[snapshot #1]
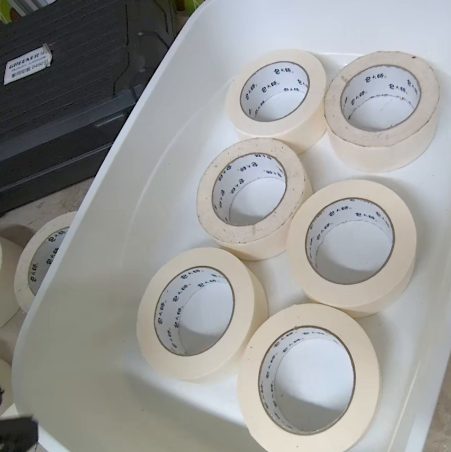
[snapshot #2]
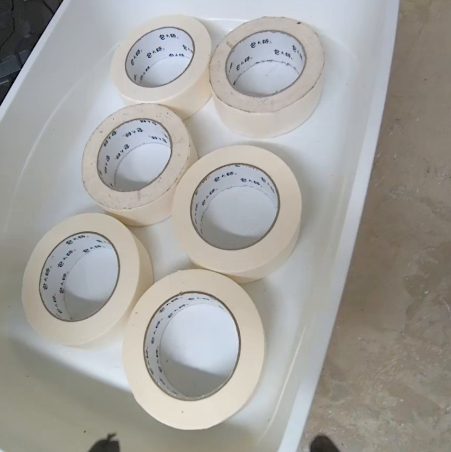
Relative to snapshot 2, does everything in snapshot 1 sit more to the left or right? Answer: right
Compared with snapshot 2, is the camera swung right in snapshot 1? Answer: no
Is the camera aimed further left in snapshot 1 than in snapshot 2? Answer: yes
